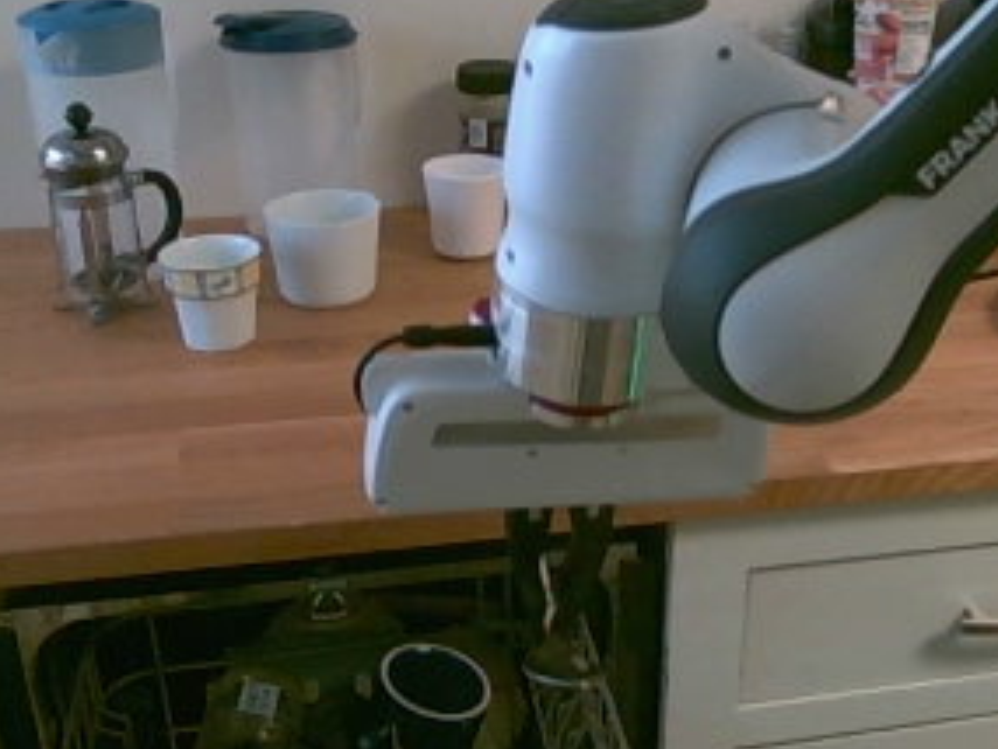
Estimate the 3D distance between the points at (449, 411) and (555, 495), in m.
0.076
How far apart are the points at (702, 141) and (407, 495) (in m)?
0.225
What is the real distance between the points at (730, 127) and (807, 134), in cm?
4.1
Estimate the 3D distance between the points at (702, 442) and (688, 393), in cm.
4.0
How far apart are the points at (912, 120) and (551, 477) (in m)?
0.279
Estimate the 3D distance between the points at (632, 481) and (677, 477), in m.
0.023
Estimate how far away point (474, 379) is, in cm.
65.4
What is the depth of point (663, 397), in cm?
66.3
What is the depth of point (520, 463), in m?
0.683
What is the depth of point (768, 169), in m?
0.532
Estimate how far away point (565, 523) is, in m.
0.722
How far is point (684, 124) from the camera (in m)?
0.579
